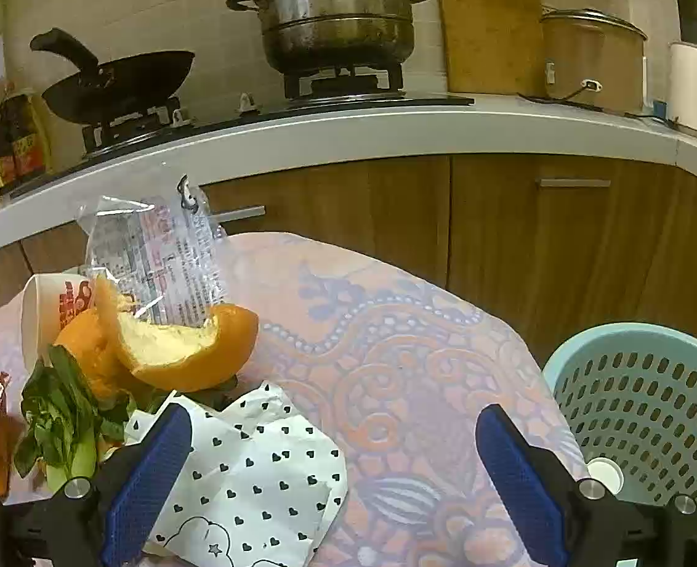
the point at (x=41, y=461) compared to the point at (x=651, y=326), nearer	the point at (x=41, y=461)
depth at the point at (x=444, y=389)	20 cm
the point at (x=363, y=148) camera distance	41 cm
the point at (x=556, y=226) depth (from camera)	50 cm
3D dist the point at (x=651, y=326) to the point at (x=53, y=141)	132 cm
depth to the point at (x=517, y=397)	19 cm
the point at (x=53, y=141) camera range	78 cm
